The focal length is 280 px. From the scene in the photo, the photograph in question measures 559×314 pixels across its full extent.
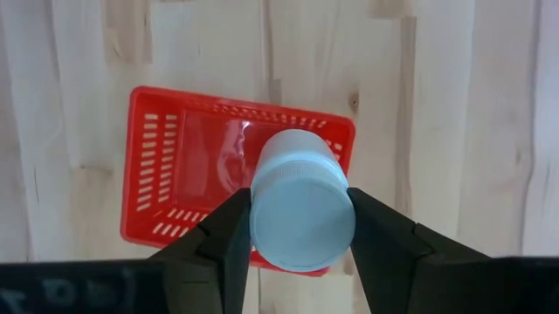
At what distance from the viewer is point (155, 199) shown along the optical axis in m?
0.233

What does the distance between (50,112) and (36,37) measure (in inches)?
2.56

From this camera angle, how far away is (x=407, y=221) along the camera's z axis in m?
0.078

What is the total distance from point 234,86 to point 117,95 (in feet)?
0.344

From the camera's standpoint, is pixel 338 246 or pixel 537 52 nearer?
pixel 338 246

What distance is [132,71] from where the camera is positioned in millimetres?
245

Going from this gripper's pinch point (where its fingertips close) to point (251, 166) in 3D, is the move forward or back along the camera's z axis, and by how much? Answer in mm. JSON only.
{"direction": "forward", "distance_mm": 139}

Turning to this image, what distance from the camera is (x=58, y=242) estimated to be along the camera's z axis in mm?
272

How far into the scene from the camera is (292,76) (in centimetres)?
23.7

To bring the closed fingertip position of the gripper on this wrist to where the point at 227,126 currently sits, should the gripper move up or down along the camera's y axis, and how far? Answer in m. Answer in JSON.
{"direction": "up", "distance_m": 0.046}

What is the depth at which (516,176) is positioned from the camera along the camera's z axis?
0.237 meters

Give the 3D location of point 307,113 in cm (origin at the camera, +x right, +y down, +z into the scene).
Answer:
(1.8, -2.8, 18.3)

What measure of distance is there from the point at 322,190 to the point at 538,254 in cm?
27.1

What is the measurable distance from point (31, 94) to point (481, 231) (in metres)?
0.417

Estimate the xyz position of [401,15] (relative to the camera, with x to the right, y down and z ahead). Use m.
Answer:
(0.098, -0.114, 0.226)

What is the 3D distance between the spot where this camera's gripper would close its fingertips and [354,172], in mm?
147

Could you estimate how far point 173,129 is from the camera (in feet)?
0.786

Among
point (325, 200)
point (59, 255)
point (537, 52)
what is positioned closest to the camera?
point (325, 200)

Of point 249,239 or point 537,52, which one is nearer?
point 249,239

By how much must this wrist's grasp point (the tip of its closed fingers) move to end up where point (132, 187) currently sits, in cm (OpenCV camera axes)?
(-11.5, 0.3, 9.3)

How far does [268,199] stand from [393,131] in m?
0.181

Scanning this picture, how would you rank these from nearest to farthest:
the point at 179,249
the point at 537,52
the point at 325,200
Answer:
the point at 179,249 → the point at 325,200 → the point at 537,52

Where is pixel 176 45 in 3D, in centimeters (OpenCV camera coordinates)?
(-8.6, -9.5, 24.0)

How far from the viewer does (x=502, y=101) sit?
0.752 ft

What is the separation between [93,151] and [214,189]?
118mm

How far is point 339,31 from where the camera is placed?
0.230 m

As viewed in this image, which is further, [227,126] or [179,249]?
[227,126]
